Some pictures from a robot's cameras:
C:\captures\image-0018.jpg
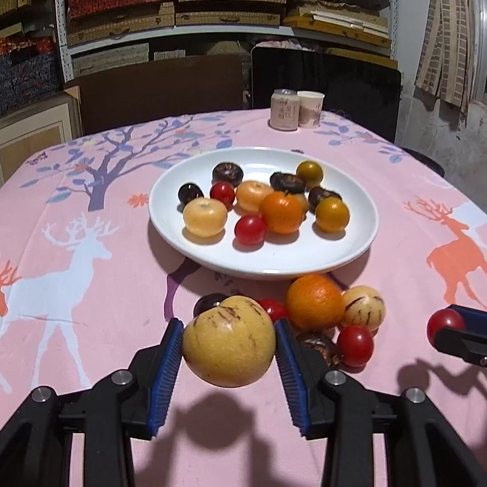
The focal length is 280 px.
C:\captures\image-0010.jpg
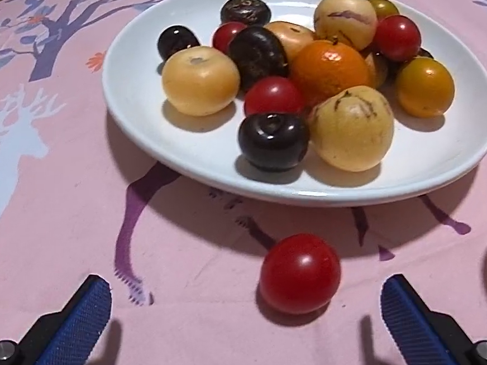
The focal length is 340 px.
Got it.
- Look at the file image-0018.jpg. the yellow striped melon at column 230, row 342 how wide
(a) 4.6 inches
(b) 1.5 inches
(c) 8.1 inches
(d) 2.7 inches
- (b) 1.5 inches
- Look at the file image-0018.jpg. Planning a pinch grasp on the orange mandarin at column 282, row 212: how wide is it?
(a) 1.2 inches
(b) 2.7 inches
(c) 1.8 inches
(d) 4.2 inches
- (c) 1.8 inches
